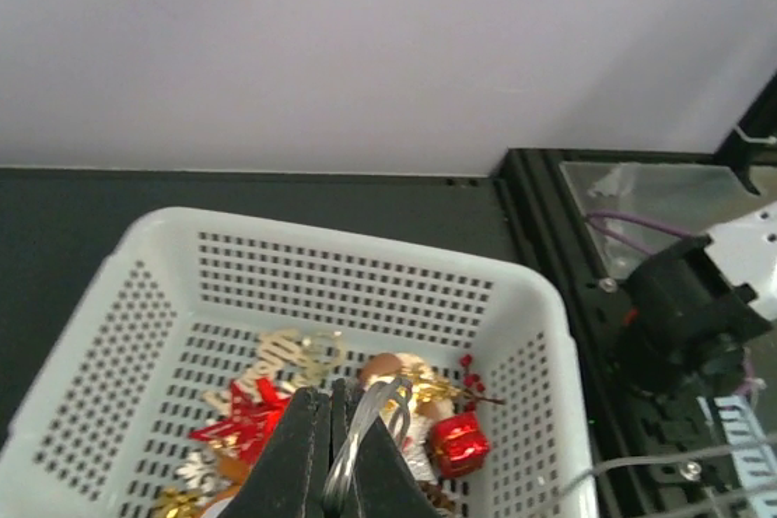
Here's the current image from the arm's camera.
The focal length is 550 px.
Question: To get the red star to the horizontal middle of the wrist-camera image, which way does it need to be moved sideways? Answer in JSON.
Answer: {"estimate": "right"}

Question: For the red star to end up at the red gift box at (458, 443), does it shift right or left? Answer in JSON.
Answer: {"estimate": "right"}

Question: In terms of the image's left and right, which way does the red gift box at (458, 443) go to reach the basket at (135, 308)? Answer in JSON.
Answer: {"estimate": "left"}

Question: To head to the red gift box at (458, 443), should the basket at (135, 308) move down or up in the image? Answer in JSON.
Answer: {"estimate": "down"}

Question: In the photo, is the red gift box at (458, 443) right or left of the gold script ornament? Answer in JSON.
Answer: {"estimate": "right"}

Question: Is the width of the red gift box at (458, 443) small enough for fingers that open to 7 cm? Answer in JSON.
Answer: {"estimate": true}

